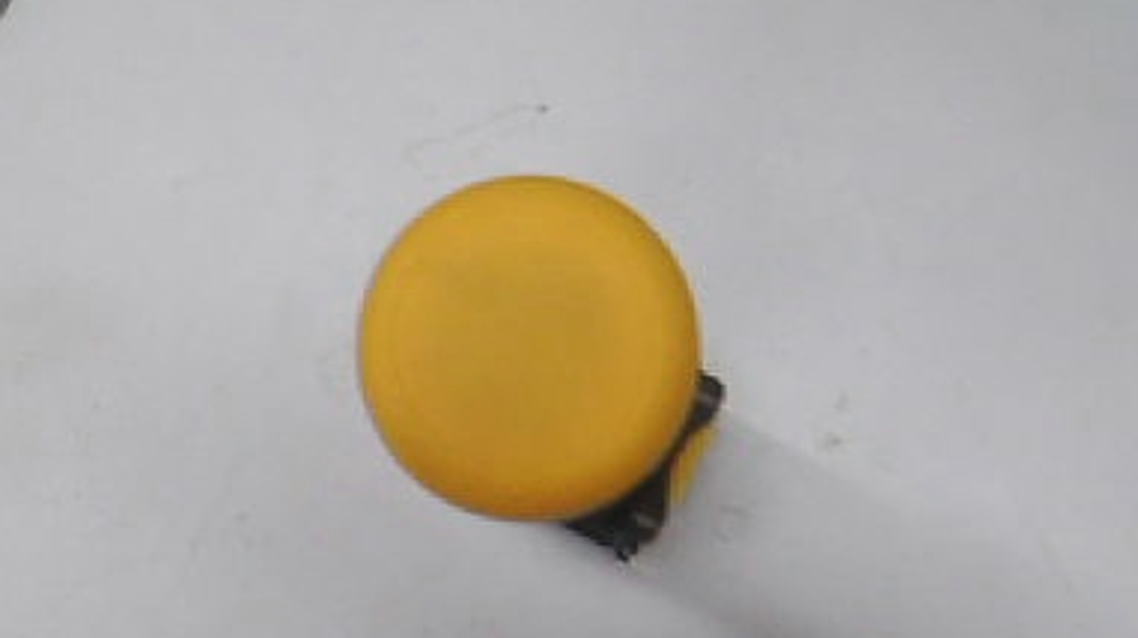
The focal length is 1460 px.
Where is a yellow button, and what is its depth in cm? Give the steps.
Position in the image: (528, 323)
Edges: (530, 177), (530, 517)
Apparent size = 517 - 177 = 340 px
True size: about 3.8 cm
Distance from the camera = focal length * true size / apparent size = 1460 * 3.8 / 340 = 16.3 cm
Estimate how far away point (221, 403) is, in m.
0.242
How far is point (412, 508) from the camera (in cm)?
23.6
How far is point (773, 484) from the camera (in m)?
0.230
